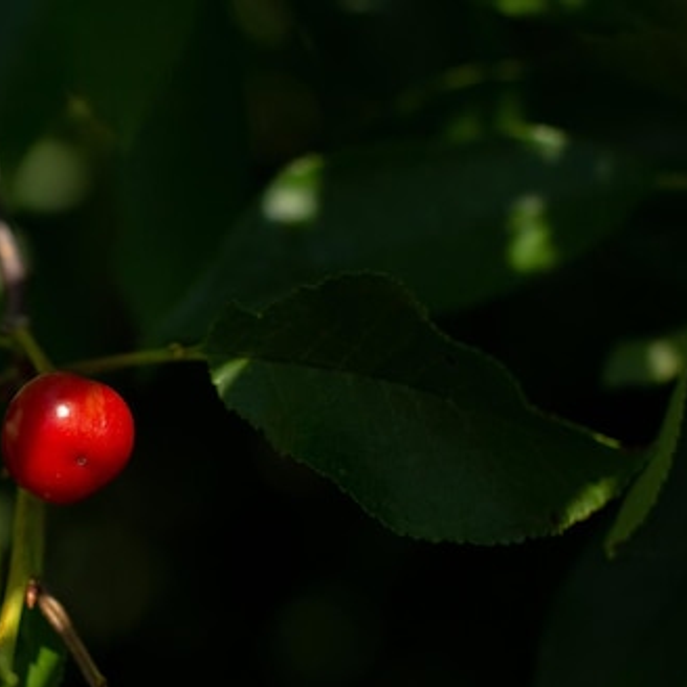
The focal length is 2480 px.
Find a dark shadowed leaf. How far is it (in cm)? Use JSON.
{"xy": [422, 220], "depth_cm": 26.6}
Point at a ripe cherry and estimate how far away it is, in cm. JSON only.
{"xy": [65, 436], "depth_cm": 21.0}
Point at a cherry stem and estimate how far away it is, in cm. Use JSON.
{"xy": [76, 652], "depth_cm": 21.3}
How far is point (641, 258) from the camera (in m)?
0.304
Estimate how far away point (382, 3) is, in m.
0.301
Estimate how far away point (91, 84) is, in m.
0.277
